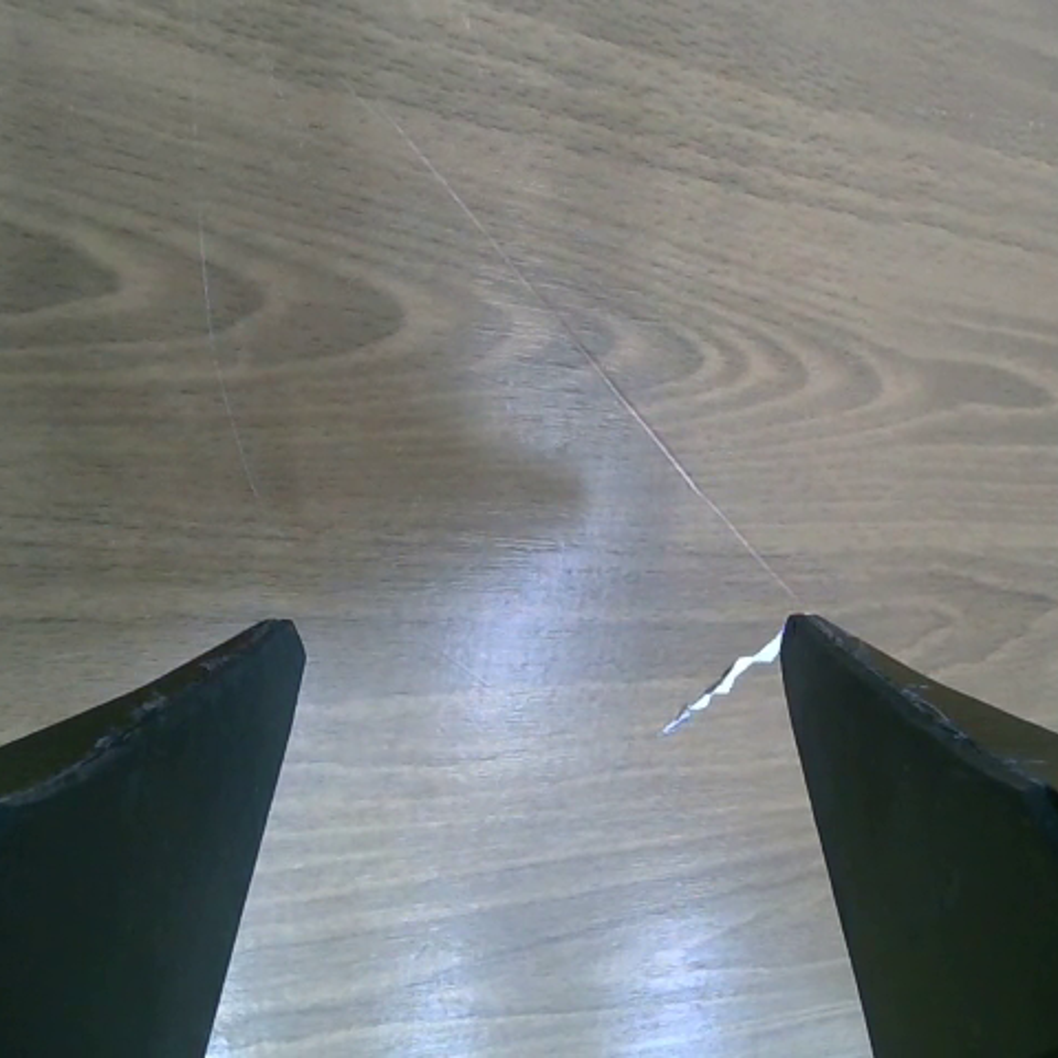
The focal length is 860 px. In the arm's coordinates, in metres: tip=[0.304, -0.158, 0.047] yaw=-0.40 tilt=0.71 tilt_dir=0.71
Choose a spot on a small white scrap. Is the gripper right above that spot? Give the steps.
Small white scrap: at (763, 655)
Spot straight below the gripper: (474, 564)
Gap right in the picture ~ 0.075 m
Gap up in the picture ~ -0.034 m
Picture right, in the arm's axes = (cos(yaw), sin(yaw)) = (cos(-0.40), sin(-0.40)) = (0.921, -0.389)
Picture up, in the arm's axes = (-sin(yaw), cos(yaw)) = (0.389, 0.921)
Move = gap right * picture right + gap up * picture up = 0.075 * (0.921, -0.389) + (-0.034) * (0.389, 0.921) = (0.056, -0.060) m
Target = tip + move = (0.304, -0.158) + (0.056, -0.060) = (0.360, -0.218) m
Distance to move = sqrt(0.056**2 + (-0.060)**2) = 0.082 m
Lined up (within 0.02 m)? 0.082 >= 0.02, so no
